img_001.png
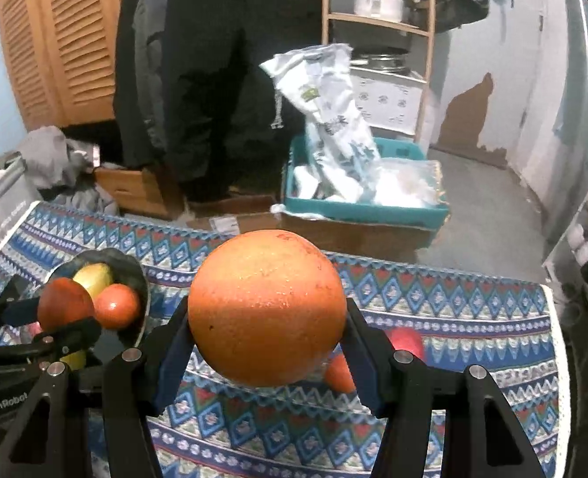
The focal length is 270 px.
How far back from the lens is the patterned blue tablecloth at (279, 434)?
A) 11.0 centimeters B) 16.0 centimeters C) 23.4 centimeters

C

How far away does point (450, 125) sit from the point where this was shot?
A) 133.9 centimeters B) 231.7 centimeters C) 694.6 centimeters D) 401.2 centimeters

A

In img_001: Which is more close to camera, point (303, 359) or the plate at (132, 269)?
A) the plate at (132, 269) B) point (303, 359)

B

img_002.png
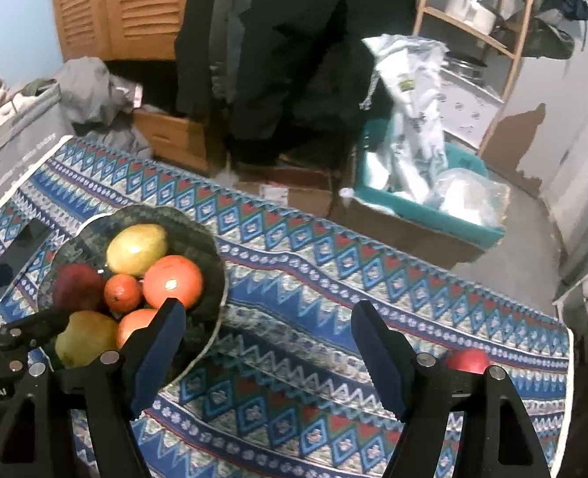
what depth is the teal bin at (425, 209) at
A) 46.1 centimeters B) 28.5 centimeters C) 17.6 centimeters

A

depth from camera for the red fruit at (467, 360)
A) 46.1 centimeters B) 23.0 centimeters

B

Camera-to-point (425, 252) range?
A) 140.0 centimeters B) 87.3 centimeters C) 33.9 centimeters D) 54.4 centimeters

D

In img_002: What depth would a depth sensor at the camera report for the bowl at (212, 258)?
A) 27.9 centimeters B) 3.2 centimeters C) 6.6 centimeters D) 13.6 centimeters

A

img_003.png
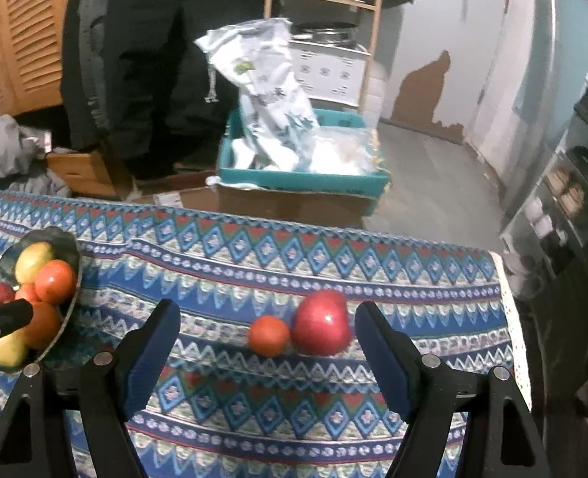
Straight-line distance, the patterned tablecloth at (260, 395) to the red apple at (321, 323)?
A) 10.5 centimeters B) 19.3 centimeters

A

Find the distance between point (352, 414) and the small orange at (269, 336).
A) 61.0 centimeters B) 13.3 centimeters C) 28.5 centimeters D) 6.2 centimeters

B

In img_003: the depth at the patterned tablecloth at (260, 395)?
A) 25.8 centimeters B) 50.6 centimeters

A

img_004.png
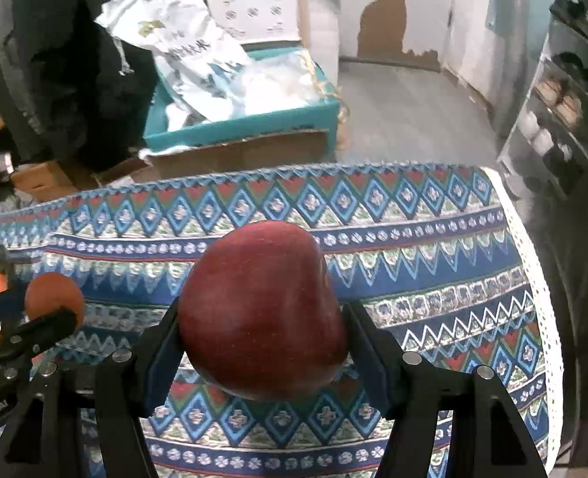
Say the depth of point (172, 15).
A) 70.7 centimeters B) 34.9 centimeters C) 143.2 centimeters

B

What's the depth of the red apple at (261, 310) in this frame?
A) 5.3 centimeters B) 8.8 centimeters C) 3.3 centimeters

B

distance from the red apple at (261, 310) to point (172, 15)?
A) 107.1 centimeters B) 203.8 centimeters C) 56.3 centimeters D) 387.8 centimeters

C

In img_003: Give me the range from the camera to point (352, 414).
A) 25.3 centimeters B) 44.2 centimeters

A

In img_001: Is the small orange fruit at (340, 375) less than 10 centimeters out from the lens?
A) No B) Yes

A

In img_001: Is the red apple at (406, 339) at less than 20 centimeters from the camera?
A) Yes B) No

B

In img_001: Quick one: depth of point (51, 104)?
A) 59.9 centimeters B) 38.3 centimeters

A

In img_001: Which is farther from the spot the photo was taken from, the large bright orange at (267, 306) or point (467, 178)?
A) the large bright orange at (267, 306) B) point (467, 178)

B

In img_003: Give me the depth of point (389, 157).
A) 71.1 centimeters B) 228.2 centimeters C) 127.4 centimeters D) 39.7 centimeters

C

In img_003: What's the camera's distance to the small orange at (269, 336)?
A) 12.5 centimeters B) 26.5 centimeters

B

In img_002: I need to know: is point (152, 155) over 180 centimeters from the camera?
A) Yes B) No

B

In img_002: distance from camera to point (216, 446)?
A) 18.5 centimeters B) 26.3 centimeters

A

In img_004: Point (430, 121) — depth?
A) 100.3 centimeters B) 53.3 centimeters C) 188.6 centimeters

A

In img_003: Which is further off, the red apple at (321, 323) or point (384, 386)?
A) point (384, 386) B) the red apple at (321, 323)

B

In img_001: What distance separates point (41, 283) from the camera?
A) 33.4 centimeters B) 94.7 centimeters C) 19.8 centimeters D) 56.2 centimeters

A

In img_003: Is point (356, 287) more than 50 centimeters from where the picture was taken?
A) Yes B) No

B

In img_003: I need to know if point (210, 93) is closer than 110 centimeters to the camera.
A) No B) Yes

B

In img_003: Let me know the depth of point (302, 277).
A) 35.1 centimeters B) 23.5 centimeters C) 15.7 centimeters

A

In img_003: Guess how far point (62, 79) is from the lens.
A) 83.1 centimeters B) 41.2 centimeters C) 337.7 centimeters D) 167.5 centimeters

B

